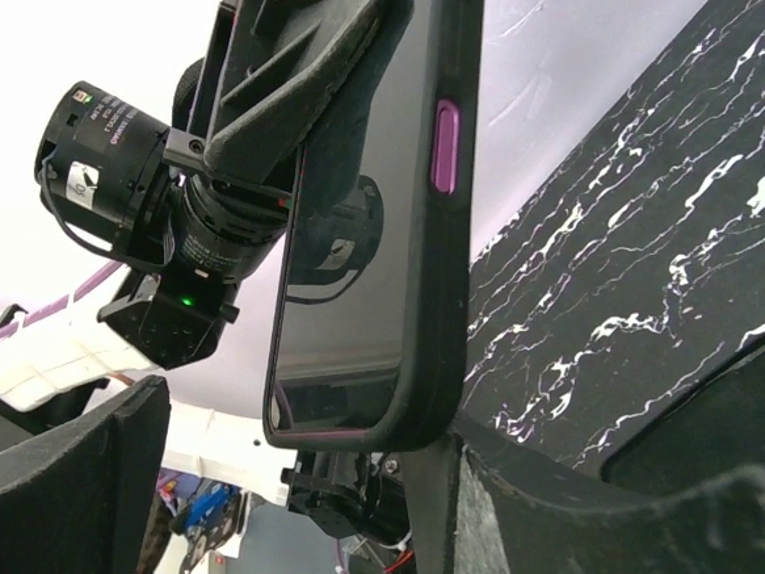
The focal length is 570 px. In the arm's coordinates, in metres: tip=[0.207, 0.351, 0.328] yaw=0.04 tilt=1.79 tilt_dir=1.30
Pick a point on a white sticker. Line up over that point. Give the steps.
White sticker: pixel (82, 184)
Where the gripper would land: (279, 388)
Error right in the image ≈ -0.049 m
Error up in the image ≈ 0.153 m
Image right, in the arm's axes = (cos(yaw), sin(yaw)) = (cos(0.04), sin(0.04)) = (0.999, 0.040)
Image up, in the arm's axes = (-sin(yaw), cos(yaw)) = (-0.040, 0.999)
Move = error right * image right + error up * image up = -0.049 * (0.999, 0.040) + 0.153 * (-0.040, 0.999) = (-0.055, 0.151) m
Target = tip + move = (0.207, 0.351) + (-0.055, 0.151) = (0.152, 0.502) m
Distance to move = sqrt((-0.055)^2 + 0.151^2) = 0.161 m
Lined up already (within 0.02 m)? 0.161 >= 0.02, so no
